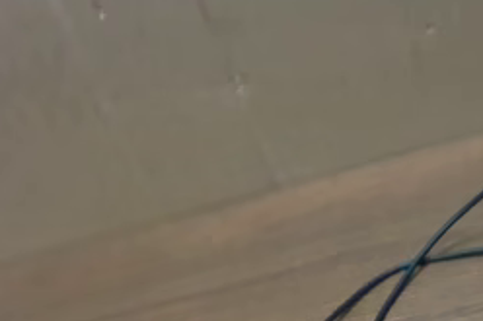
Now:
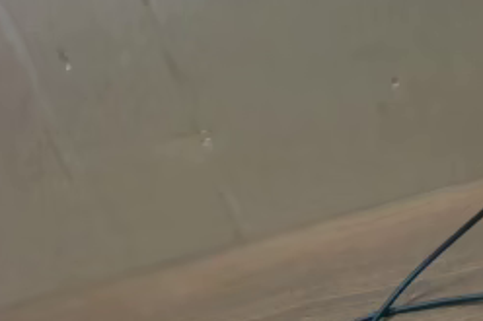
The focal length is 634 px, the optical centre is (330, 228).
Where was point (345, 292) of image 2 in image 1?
[380, 240]
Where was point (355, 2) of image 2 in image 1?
out of view
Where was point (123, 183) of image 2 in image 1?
[158, 131]
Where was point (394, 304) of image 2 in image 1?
[429, 253]
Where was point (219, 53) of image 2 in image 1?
[251, 0]
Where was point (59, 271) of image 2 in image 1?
[98, 216]
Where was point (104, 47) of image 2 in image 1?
out of view
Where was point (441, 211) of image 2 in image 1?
[473, 159]
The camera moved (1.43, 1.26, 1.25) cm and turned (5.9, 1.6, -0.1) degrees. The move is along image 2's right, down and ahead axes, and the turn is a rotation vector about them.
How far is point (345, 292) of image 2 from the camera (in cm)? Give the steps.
In image 1: (380, 240)
Lens distortion: small
Without the rotation = (380, 240) rotated by (-5.9, -1.6, 0.1) degrees = (362, 306)
Disparity in x = 362 - 345 = 17 px
Pixels from centre = 362 - 330 = 32 px
Depth = (focal length · move right - pixels from centre · move ahead) / disparity = (634 · 1.43 - 32 · 1.25) / 17 = (906.62 - 40) / 17 = 866.62 / 17 = 51.0 cm
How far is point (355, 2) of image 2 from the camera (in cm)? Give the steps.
In image 1: out of view, so can't triangulate
Depth ≈ 56.7 cm
